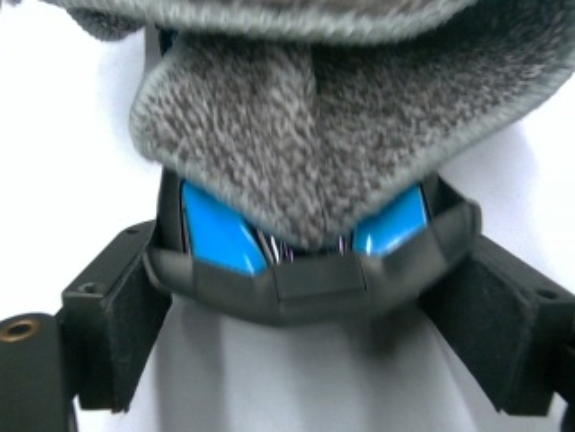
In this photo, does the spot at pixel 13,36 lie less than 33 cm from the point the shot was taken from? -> Yes.
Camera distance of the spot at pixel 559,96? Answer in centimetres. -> 13.7 cm.
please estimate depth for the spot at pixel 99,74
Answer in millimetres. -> 143 mm.
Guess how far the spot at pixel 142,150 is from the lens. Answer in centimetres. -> 8.2 cm.
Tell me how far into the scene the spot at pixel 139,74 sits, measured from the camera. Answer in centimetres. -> 14.3 cm.
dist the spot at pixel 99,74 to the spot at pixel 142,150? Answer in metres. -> 0.083 m.
